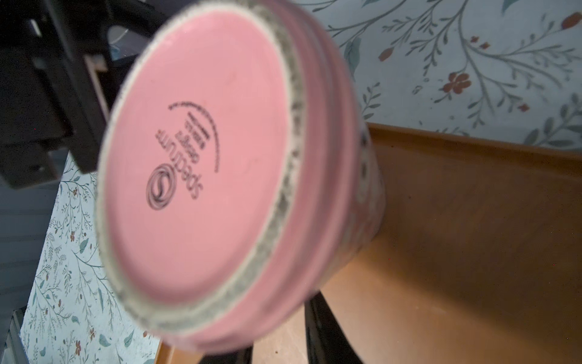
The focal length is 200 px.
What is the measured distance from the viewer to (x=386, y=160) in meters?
0.13

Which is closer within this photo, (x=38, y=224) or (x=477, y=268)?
(x=477, y=268)

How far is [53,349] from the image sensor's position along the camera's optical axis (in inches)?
13.23

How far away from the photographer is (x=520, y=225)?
0.329ft

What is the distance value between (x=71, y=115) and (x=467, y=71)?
0.639 feet

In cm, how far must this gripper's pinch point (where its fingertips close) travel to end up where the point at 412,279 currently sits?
8.1

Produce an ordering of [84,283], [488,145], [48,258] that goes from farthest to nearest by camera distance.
[48,258]
[84,283]
[488,145]

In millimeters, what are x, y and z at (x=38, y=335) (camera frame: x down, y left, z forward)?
(272, 443, 371)

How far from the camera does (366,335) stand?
12.5 cm

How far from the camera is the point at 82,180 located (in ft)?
1.20

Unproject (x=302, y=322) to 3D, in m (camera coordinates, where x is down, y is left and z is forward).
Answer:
(0.096, -0.016, 0.144)

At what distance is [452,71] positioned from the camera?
4.91 inches

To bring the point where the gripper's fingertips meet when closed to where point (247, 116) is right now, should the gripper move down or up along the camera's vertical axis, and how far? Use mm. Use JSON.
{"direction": "up", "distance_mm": 64}

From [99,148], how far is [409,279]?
0.543 feet

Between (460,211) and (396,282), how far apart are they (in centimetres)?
5.2

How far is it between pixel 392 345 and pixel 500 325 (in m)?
0.05

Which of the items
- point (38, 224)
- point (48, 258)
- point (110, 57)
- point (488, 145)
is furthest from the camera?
point (38, 224)

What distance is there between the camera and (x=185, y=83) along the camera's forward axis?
0.191 feet

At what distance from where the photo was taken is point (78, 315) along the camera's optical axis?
12.17 inches

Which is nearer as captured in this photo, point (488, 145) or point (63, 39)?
point (63, 39)

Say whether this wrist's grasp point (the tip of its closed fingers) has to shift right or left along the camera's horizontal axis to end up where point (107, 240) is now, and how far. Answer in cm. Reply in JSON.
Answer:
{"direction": "left", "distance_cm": 5.3}

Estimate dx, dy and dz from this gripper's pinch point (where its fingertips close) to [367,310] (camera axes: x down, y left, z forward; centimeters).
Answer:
(2.7, -5.5, 3.2)

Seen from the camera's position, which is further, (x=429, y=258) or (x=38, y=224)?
(x=38, y=224)

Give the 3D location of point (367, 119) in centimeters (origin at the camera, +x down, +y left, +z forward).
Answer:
(-3.8, -6.2, 14.5)

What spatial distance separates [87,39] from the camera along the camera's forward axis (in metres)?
0.07

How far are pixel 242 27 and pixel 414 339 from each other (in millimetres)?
159
